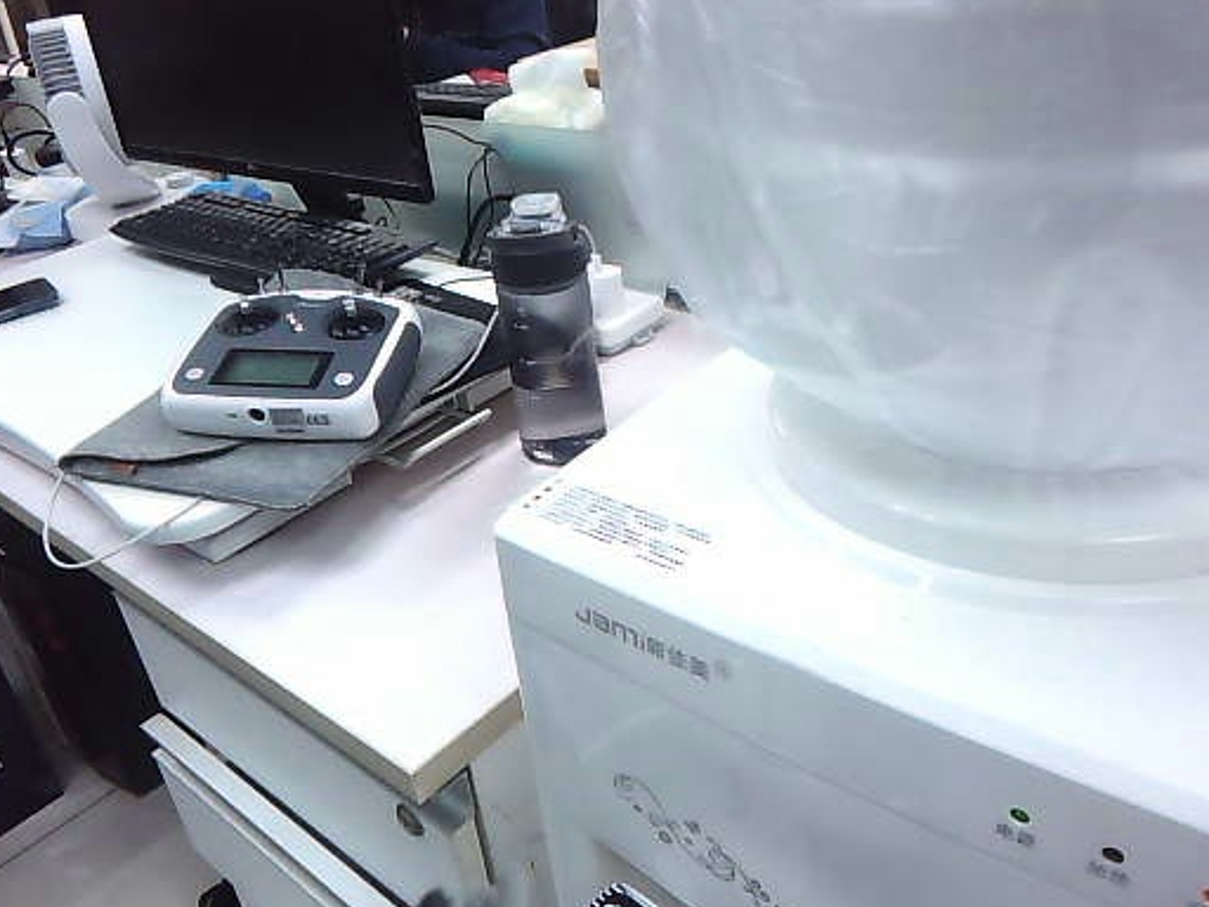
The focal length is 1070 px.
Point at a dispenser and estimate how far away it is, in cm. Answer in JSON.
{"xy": [844, 629], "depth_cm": 33.1}
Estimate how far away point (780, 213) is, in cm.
29.3
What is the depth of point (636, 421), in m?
0.46
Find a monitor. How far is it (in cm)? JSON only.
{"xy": [242, 34], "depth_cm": 107.5}
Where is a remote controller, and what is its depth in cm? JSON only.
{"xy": [291, 364], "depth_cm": 79.8}
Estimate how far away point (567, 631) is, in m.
0.40
